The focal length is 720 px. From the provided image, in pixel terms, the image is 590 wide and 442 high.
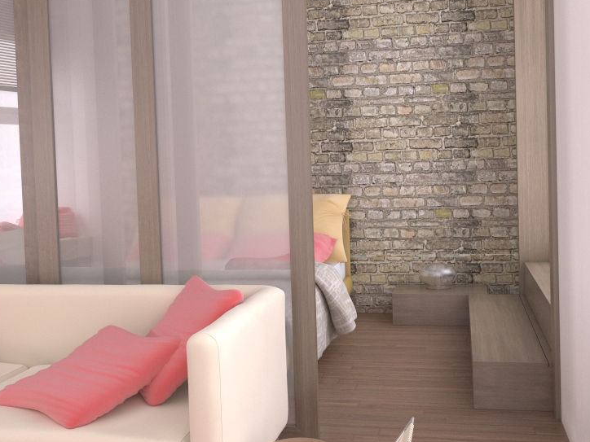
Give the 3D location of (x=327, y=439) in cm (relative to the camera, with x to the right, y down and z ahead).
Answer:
(15, 98, 331)

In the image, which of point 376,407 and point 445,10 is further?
point 445,10

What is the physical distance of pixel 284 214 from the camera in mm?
3143

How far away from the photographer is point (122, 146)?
10.9 ft

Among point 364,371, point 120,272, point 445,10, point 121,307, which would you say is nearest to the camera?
point 121,307

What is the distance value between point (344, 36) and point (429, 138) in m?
1.09

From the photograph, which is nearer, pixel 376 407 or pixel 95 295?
pixel 95 295

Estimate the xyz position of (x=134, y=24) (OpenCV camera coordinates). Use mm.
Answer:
(-718, -876, 3208)

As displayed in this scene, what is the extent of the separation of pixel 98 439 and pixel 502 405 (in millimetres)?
2116

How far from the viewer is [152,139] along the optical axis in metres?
3.23

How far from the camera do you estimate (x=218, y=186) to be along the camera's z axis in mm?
3198

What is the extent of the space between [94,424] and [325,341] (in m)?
2.31

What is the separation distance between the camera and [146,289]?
3.06 meters

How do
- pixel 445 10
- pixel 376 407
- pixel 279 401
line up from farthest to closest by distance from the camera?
pixel 445 10 → pixel 376 407 → pixel 279 401

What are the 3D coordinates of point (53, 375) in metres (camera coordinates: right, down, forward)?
(-0.83, 0.53, 2.53)

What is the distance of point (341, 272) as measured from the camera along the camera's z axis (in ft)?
18.5

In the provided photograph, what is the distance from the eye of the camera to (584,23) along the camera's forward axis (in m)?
2.73

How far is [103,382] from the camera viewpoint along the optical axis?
7.95 feet

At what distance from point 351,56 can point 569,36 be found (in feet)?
10.2

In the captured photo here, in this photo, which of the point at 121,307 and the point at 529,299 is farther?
the point at 529,299

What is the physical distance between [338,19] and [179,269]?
129 inches

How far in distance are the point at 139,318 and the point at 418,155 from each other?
3312mm

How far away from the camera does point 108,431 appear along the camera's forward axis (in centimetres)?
228
